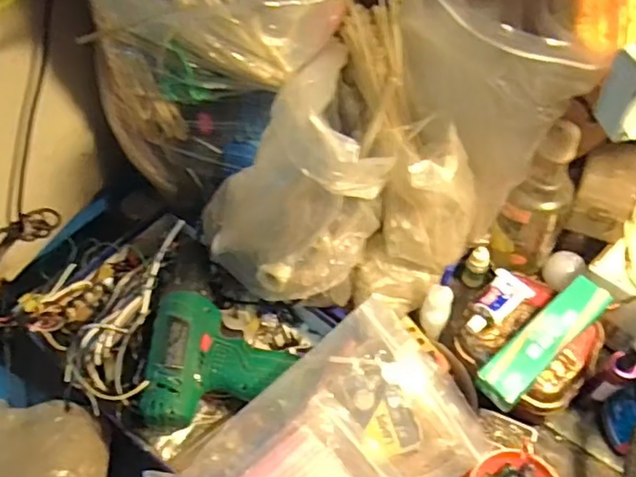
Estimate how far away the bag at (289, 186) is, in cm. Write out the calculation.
Edge pixels: (347, 48), (213, 261)
True size: about 21.8 cm
Size in pixels = sqrt((347 - 213)^2 + (261 - 48)^2) = 252 px
Focal length: about 580 px
Distance = focal length * true size / size in pixels = 580 * 21.8 / 252 = 50.2 cm
